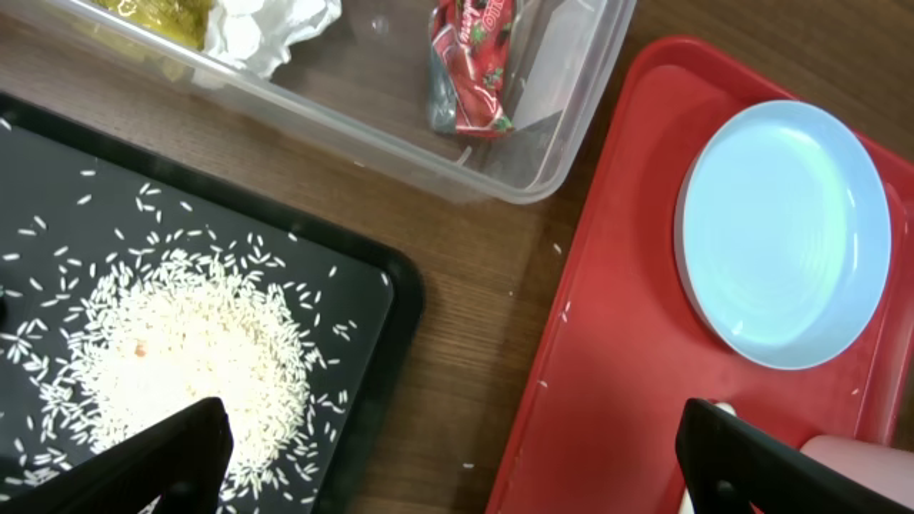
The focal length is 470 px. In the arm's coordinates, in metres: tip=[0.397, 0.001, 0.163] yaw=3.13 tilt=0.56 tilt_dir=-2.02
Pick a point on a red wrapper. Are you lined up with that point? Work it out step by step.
Red wrapper: pixel (471, 22)
Spot straight below the gripper: (377, 330)
Error right in the image ≈ 0.044 m
Error up in the image ≈ 0.168 m
Image right, in the arm's axes = (cos(yaw), sin(yaw)) = (cos(3.13), sin(3.13)) = (-1.000, 0.012)
Image up, in the arm's axes = (-sin(yaw), cos(yaw)) = (-0.012, -1.000)
Move = error right * image right + error up * image up = 0.044 * (-1.000, 0.012) + 0.168 * (-0.012, -1.000) = (-0.046, -0.167) m
New position = tip + move = (0.397, 0.001) + (-0.046, -0.167) = (0.351, -0.166) m
Distance to move = sqrt((-0.046)^2 + (-0.167)^2) = 0.173 m
Lined up (within 0.02 m)? 0.173 >= 0.02, so no
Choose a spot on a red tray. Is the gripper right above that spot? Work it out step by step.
Red tray: pixel (630, 357)
Spot straight below the gripper: (377, 330)
Error right in the image ≈ 0.165 m
Error up in the image ≈ -0.021 m
Image right, in the arm's axes = (cos(yaw), sin(yaw)) = (cos(3.13), sin(3.13)) = (-1.000, 0.012)
Image up, in the arm's axes = (-sin(yaw), cos(yaw)) = (-0.012, -1.000)
Move = error right * image right + error up * image up = 0.165 * (-1.000, 0.012) + (-0.021) * (-0.012, -1.000) = (-0.165, 0.023) m
New position = tip + move = (0.397, 0.001) + (-0.165, 0.023) = (0.232, 0.024) m
Distance to move = sqrt((-0.165)^2 + 0.023^2) = 0.167 m
Lined up (within 0.02 m)? 0.167 >= 0.02, so no
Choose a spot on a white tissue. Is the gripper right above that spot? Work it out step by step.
White tissue: pixel (254, 27)
Spot straight below the gripper: (377, 330)
Error right in the image ≈ -0.063 m
Error up in the image ≈ 0.143 m
Image right, in the arm's axes = (cos(yaw), sin(yaw)) = (cos(3.13), sin(3.13)) = (-1.000, 0.012)
Image up, in the arm's axes = (-sin(yaw), cos(yaw)) = (-0.012, -1.000)
Move = error right * image right + error up * image up = -0.063 * (-1.000, 0.012) + 0.143 * (-0.012, -1.000) = (0.061, -0.144) m
New position = tip + move = (0.397, 0.001) + (0.061, -0.144) = (0.458, -0.143) m
Distance to move = sqrt(0.061^2 + (-0.144)^2) = 0.156 m
Lined up (within 0.02 m)? 0.156 >= 0.02, so no
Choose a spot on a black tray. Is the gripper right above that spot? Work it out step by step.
Black tray: pixel (64, 149)
Spot straight below the gripper: (377, 330)
Error right in the image ≈ -0.151 m
Error up in the image ≈ 0.089 m
Image right, in the arm's axes = (cos(yaw), sin(yaw)) = (cos(3.13), sin(3.13)) = (-1.000, 0.012)
Image up, in the arm's axes = (-sin(yaw), cos(yaw)) = (-0.012, -1.000)
Move = error right * image right + error up * image up = -0.151 * (-1.000, 0.012) + 0.089 * (-0.012, -1.000) = (0.150, -0.091) m
New position = tip + move = (0.397, 0.001) + (0.150, -0.091) = (0.547, -0.090) m
Distance to move = sqrt(0.150^2 + (-0.091)^2) = 0.175 m
Lined up (within 0.02 m)? 0.175 >= 0.02, so no
